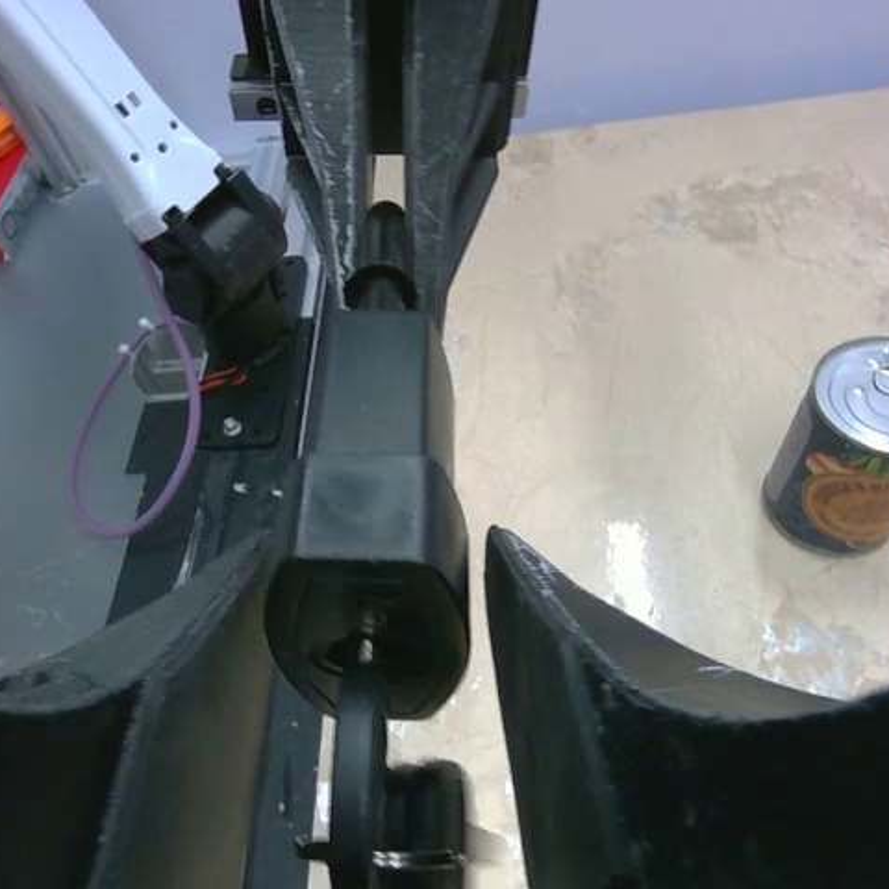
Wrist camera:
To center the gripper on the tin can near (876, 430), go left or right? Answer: Right.
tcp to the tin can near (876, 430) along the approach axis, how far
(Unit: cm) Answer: 14.6 cm.
